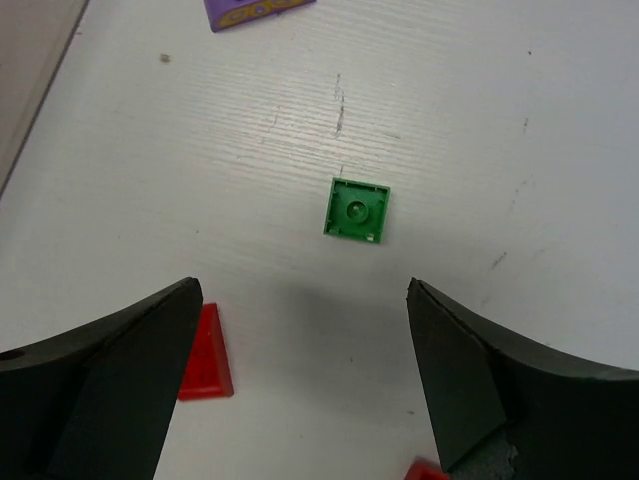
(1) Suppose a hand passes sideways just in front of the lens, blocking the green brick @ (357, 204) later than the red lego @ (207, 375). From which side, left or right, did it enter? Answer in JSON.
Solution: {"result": "left"}
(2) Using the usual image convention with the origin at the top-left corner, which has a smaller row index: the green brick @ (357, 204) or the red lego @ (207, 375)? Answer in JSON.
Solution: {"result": "the green brick"}
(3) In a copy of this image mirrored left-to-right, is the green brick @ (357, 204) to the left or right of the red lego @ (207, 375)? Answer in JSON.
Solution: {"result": "left"}
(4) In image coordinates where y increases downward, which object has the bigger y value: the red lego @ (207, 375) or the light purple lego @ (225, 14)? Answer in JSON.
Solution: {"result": "the red lego"}
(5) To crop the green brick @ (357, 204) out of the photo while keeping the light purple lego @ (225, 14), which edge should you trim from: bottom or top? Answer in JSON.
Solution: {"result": "bottom"}
